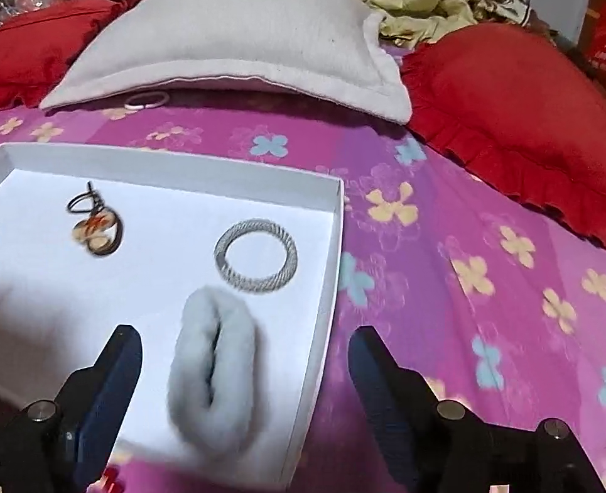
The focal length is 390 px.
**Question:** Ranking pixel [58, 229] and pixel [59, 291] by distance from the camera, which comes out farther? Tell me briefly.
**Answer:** Checking pixel [58, 229] against pixel [59, 291], the farther from the camera turns out to be pixel [58, 229].

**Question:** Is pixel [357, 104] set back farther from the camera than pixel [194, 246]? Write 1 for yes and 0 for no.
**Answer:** 1

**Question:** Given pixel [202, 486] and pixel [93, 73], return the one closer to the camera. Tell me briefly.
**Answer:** Looking at pixel [202, 486] and pixel [93, 73], the camera sits closer to pixel [202, 486].

